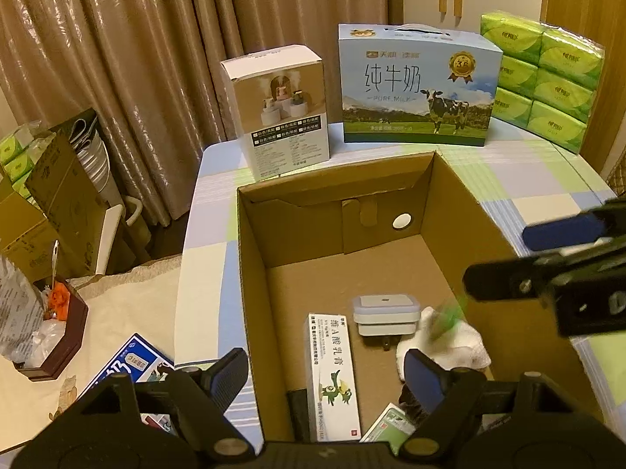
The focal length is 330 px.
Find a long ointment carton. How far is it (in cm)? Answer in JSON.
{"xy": [333, 372], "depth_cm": 28.3}
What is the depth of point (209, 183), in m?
0.517
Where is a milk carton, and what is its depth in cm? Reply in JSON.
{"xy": [418, 85], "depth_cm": 45.5}
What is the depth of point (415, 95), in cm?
47.0
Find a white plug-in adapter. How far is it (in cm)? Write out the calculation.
Pixel: (385, 318)
Opposite edges: (353, 316), (420, 314)
Apparent span = sqrt((420 - 353)**2 + (316 - 314)**2) = 67 px
Actual span ~ 6.2 cm
Distance = focal length * actual span / apparent span = 330 * 6.2 / 67 = 30.5 cm
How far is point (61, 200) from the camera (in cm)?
73.8
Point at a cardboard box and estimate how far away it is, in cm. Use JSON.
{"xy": [462, 225], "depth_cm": 30.4}
